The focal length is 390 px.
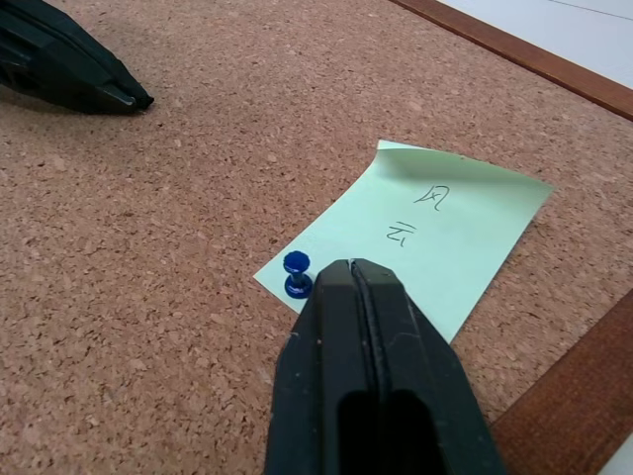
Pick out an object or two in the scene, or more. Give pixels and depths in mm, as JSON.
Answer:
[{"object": "blue pushpin", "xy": [295, 276], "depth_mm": 101}, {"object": "green note", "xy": [440, 233], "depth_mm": 119}]

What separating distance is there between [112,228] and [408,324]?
9.5 cm

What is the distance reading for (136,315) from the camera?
0.10 metres

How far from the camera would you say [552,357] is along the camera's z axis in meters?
0.10

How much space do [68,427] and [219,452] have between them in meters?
0.04

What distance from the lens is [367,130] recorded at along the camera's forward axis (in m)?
0.15

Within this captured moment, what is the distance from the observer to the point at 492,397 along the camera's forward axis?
3.50 inches

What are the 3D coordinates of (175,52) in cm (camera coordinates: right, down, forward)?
(-6.6, -9.0, 18.7)

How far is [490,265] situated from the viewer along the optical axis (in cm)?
11.1

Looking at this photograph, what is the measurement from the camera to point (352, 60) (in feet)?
0.60

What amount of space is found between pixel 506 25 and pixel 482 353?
224 mm

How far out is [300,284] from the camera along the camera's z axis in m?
0.10

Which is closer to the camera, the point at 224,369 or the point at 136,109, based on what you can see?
the point at 224,369

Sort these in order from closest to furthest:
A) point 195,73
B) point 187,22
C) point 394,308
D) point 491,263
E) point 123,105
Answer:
point 394,308, point 491,263, point 123,105, point 195,73, point 187,22

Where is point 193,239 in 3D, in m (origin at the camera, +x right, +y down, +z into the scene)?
(-0.035, 0.001, 0.116)

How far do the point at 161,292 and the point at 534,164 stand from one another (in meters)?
0.13

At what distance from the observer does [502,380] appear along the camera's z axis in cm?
9.1

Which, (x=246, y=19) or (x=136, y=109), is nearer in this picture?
(x=136, y=109)
